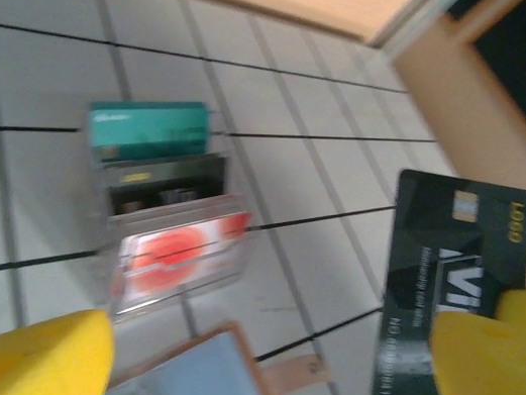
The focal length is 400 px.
Trimming the picture strip by strip from its bottom, does the black card at (453, 294) survive longer than the dark card at (168, 184)?
A) no
B) yes
Answer: A
Would you agree or disagree that, from the camera's view, the dark card at (168, 184) is not on the gripper's right?
A) disagree
B) agree
Answer: B
If a line-scan sensor read this frame column by column starting from the left edge, which would it capture first, the black card at (453, 294) or the dark card at (168, 184)?
A) the dark card
B) the black card
Answer: A
Does `assert z(the black card at (453, 294)) >= z(the dark card at (168, 184))` pass, with z the distance along the camera's optical axis?
A) yes
B) no
Answer: B
